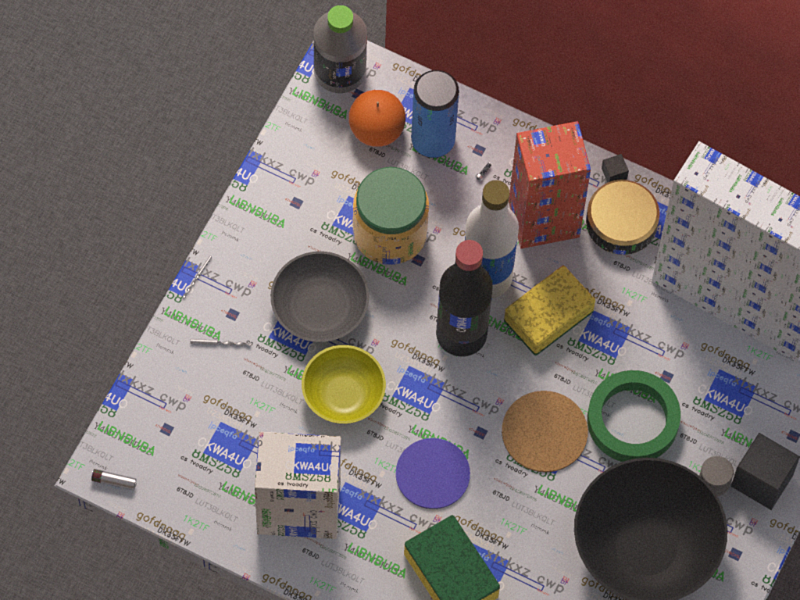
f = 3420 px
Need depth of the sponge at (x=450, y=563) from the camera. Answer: approximately 3.83 m
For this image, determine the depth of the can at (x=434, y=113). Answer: approximately 3.96 m
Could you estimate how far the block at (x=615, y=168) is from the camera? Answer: approximately 4.05 m
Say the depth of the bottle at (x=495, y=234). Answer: approximately 3.86 m
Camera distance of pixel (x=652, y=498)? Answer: approximately 3.90 m
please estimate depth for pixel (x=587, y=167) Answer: approximately 3.86 m
